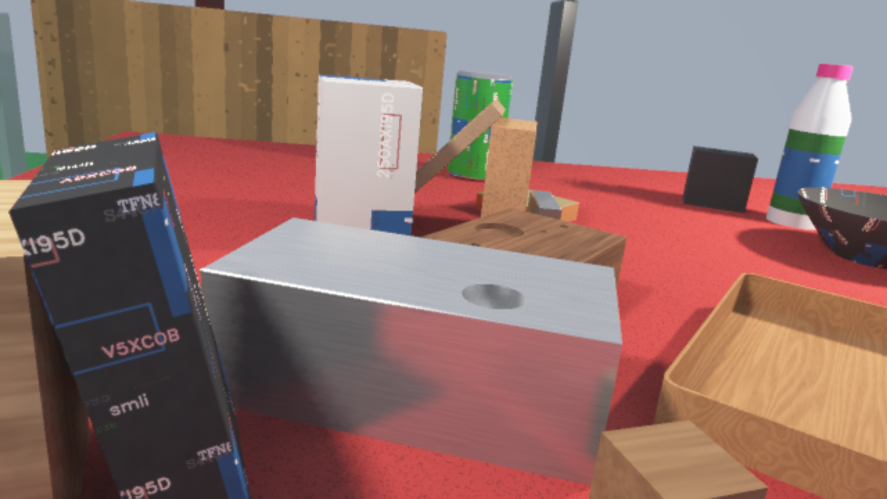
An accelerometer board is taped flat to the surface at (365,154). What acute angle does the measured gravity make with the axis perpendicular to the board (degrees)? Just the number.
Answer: 90
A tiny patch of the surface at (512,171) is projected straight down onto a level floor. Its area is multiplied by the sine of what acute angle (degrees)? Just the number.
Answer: 0
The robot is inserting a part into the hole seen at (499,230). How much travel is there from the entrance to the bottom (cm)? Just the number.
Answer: 0.4
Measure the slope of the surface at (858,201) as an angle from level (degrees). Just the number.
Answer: 57
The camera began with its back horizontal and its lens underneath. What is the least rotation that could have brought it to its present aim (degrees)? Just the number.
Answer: 72
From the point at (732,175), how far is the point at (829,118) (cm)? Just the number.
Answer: 10.9
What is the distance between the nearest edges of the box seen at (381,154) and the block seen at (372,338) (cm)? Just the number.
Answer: 11.7
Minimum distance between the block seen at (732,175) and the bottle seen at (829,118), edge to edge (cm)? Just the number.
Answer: 2.2
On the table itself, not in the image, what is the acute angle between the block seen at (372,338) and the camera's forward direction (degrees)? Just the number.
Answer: 79
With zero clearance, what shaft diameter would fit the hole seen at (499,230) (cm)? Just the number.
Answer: 3.1
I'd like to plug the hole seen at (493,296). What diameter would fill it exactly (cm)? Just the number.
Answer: 2.6
